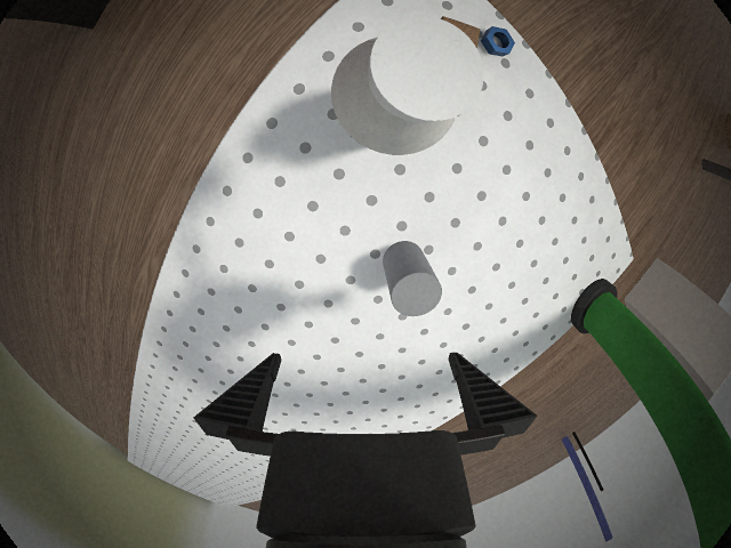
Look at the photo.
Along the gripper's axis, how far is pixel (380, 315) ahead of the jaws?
Roughly 12.8 centimetres
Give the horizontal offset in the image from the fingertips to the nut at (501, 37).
Right: 12.4 centimetres
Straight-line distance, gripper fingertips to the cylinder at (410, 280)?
Roughly 7.5 centimetres
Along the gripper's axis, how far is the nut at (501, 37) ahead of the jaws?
Roughly 12.5 centimetres
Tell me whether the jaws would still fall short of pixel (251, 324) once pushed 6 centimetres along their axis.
Yes
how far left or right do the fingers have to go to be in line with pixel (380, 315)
Right: 1.8 centimetres
